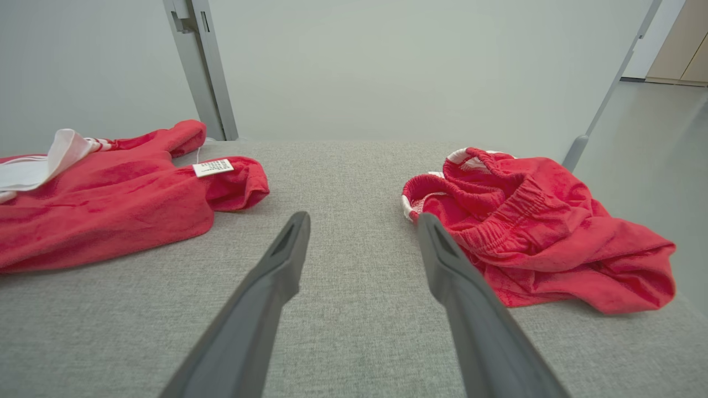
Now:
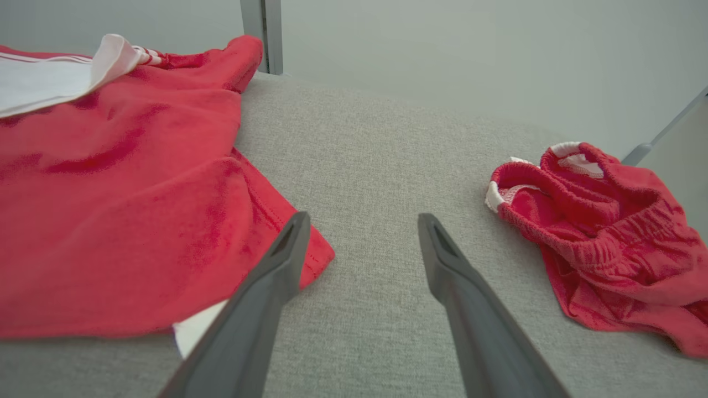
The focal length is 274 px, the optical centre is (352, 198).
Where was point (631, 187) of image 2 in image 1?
[507, 175]
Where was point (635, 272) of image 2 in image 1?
[523, 246]
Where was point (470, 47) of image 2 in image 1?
[400, 86]
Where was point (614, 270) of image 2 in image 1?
[502, 247]
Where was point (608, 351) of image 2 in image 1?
[526, 324]
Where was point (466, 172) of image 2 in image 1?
[388, 192]
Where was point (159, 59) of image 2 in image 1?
[109, 145]
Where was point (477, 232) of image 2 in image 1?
[396, 241]
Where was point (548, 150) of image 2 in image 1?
[447, 160]
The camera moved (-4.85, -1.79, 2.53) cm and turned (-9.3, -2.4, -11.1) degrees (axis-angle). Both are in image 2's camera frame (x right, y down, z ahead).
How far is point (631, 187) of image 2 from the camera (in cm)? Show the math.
Same point in image 1: (507, 175)
Lens distortion: too large to triangulate
Estimated depth ~ 15.8 cm
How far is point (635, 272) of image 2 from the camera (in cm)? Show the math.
Same point in image 1: (523, 246)
Lens distortion: too large to triangulate
Estimated depth ~ 14.5 cm
